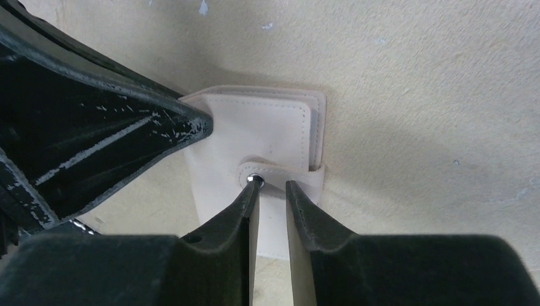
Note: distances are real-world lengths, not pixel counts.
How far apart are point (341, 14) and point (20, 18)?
0.121 meters

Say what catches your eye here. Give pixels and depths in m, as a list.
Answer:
- snap strap (286,172): 0.148 m

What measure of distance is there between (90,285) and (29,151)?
0.092 metres

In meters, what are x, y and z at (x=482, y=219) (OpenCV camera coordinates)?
(0.110, 0.033, 0.145)

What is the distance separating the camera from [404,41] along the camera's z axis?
12.3cm

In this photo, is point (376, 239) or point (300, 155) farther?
point (300, 155)

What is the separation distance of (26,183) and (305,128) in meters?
0.109

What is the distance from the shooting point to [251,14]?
0.456 ft

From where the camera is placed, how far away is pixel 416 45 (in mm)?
123

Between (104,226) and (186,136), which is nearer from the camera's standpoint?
(186,136)

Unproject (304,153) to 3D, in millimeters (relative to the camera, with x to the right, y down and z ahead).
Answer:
(15, -2, 142)

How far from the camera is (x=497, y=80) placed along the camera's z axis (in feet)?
0.388

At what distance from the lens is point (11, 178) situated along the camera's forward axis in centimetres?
8.5

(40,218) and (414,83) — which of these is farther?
(414,83)

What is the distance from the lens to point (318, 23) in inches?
5.17

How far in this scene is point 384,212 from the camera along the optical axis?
0.161 m

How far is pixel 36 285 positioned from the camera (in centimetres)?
3.0
